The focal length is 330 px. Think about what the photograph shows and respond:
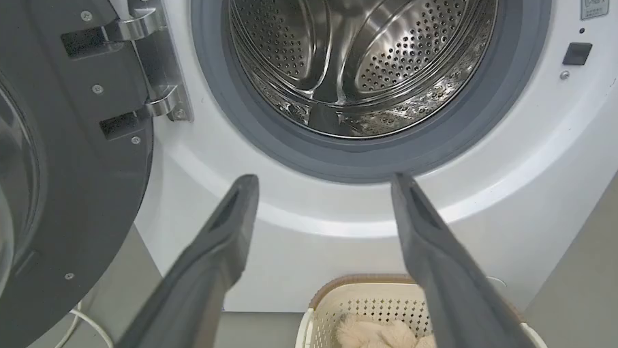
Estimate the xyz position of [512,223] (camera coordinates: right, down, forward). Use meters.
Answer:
(0.274, 0.066, 0.428)

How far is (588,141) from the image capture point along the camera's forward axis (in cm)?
34.8

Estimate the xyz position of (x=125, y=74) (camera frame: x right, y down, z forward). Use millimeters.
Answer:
(-164, -89, 311)

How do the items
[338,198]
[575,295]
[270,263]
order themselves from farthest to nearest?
1. [575,295]
2. [270,263]
3. [338,198]

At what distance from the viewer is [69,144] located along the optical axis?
307 millimetres

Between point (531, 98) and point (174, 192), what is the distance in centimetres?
44.3

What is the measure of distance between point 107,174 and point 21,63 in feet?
0.373

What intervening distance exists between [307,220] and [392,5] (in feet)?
1.565

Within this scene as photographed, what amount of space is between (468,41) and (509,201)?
40.8 cm

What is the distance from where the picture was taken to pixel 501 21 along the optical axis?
1.113ft

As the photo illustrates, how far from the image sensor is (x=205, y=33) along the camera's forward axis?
34.3 centimetres

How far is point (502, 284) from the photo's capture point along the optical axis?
1.642 ft

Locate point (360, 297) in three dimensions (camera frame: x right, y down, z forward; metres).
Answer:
(0.079, 0.192, 0.510)

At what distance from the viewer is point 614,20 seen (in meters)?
0.291

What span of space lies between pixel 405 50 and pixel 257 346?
2.143 feet

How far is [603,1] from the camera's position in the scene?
11.24 inches

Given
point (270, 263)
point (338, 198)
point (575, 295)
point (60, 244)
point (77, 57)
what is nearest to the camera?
point (77, 57)

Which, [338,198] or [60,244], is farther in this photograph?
[338,198]

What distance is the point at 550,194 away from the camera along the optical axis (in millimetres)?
395

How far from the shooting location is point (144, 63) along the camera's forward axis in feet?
1.164

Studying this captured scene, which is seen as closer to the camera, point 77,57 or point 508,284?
point 77,57

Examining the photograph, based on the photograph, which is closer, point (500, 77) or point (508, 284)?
point (500, 77)

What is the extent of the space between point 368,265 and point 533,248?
9.53 inches
